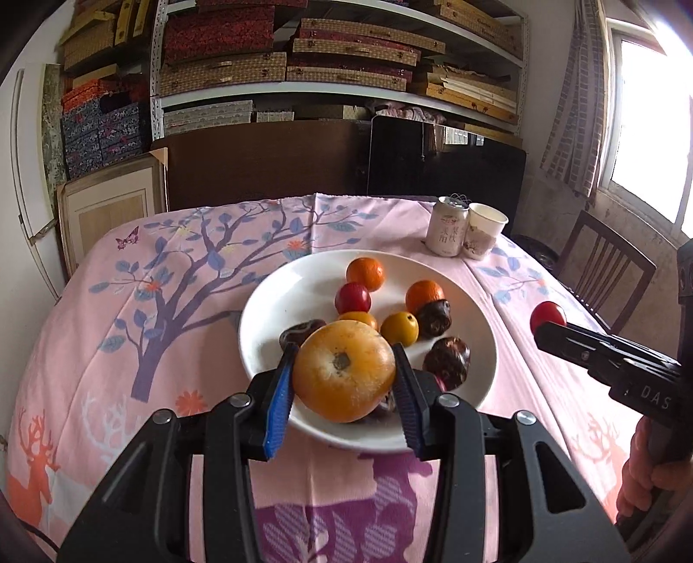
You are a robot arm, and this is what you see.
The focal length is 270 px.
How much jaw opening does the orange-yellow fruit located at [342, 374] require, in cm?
~3.8 cm
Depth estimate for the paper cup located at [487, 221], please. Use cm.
~37.6 cm
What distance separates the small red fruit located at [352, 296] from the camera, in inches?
~10.7 in
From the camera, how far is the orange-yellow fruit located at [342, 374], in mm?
~95 mm
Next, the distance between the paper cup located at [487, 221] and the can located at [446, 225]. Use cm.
~7.1 cm
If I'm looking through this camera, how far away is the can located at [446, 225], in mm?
~396 mm
